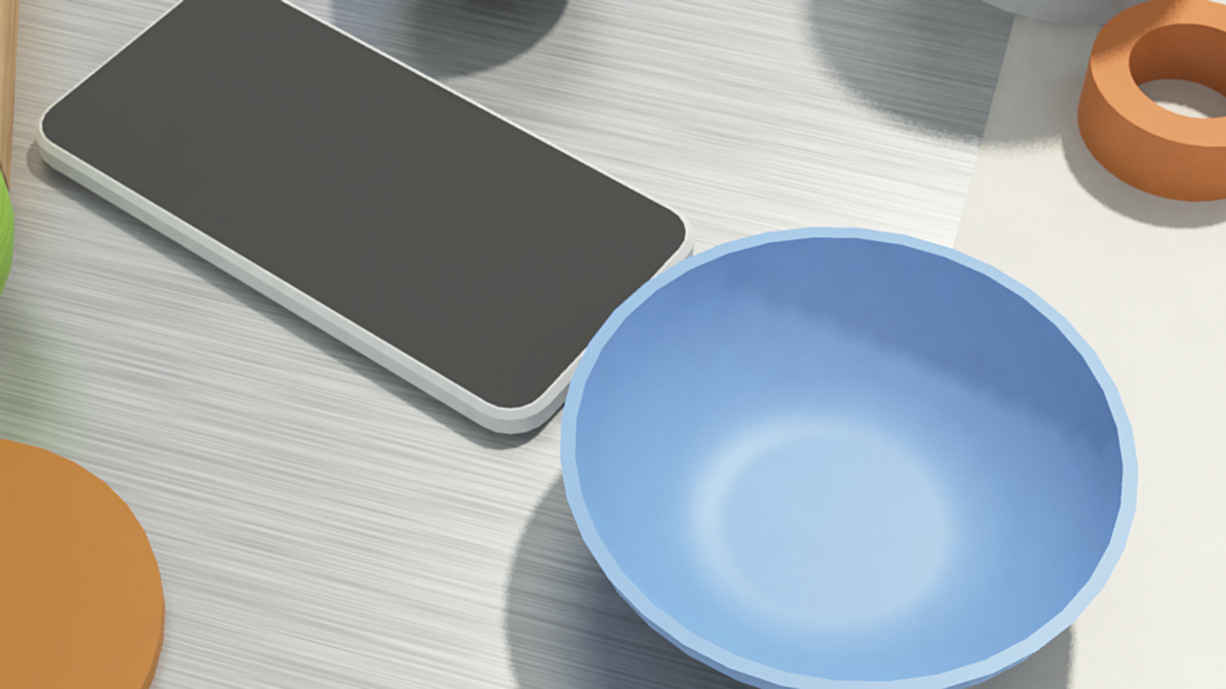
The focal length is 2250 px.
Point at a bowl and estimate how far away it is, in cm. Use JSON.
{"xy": [848, 461], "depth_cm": 47.9}
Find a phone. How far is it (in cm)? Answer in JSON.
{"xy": [366, 200], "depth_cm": 51.9}
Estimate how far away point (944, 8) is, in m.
0.57
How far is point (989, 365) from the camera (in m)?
0.48
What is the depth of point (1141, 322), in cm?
51.0
